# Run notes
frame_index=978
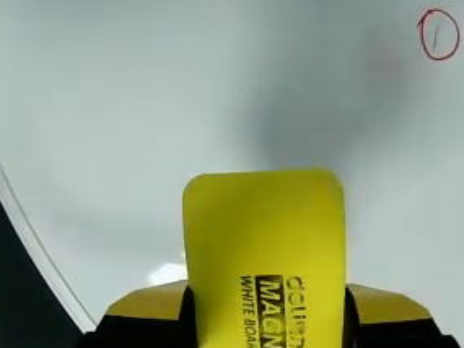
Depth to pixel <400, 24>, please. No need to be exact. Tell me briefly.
Pixel <400, 24> is at a depth of 200 mm.

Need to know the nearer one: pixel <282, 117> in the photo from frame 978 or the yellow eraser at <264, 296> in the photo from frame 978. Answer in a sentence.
Of the yellow eraser at <264, 296> in the photo from frame 978 and pixel <282, 117> in the photo from frame 978, the one nearer the lens is the yellow eraser at <264, 296> in the photo from frame 978.

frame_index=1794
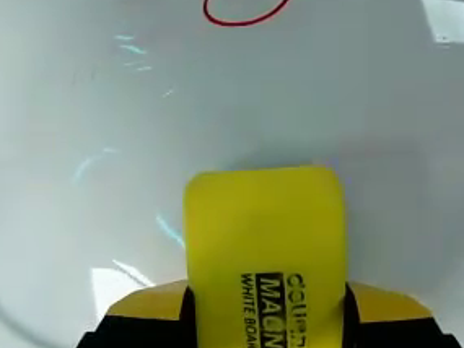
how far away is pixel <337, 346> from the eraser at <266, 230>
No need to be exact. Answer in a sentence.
A straight line from the eraser at <266, 230> to pixel <337, 346> would be 41 mm long.

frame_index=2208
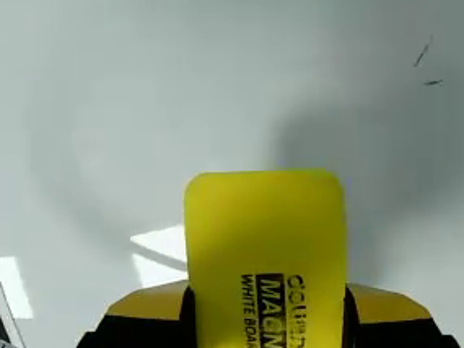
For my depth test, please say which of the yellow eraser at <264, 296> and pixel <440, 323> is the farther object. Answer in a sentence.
Of the two, the yellow eraser at <264, 296> and pixel <440, 323>, the farther is pixel <440, 323>.

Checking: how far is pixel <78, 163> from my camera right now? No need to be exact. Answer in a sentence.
Seen from the camera, pixel <78, 163> lies at a depth of 204 mm.

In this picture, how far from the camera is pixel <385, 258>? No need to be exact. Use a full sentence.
The distance between the camera and pixel <385, 258> comes out to 174 mm.

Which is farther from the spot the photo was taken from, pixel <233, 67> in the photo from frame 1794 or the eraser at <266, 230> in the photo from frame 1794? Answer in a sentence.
Checking pixel <233, 67> in the photo from frame 1794 against the eraser at <266, 230> in the photo from frame 1794, the farther from the camera turns out to be pixel <233, 67> in the photo from frame 1794.

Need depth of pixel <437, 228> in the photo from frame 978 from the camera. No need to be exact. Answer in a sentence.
Relative to the camera, pixel <437, 228> in the photo from frame 978 sits at a depth of 210 mm.

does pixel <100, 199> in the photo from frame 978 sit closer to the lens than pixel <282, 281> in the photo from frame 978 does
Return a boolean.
False

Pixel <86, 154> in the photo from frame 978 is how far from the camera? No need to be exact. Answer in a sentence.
Pixel <86, 154> in the photo from frame 978 is at a depth of 228 mm.

